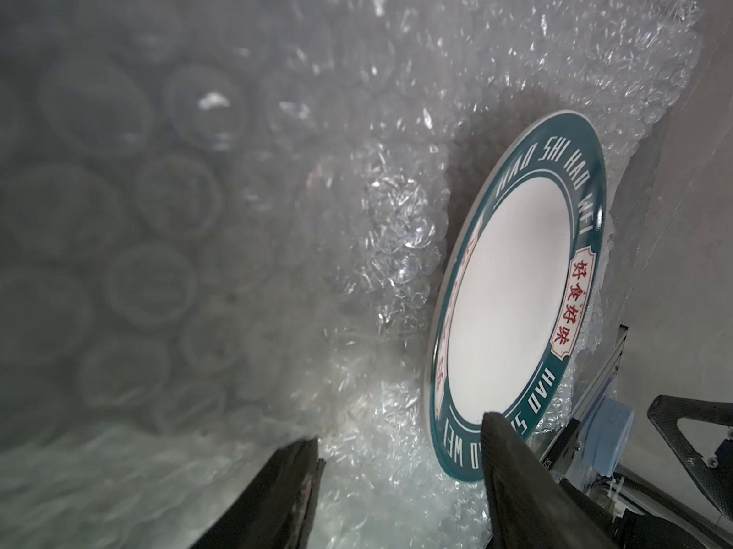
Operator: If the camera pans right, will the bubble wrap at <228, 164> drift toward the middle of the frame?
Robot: no
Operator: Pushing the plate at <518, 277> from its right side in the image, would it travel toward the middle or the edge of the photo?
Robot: the middle
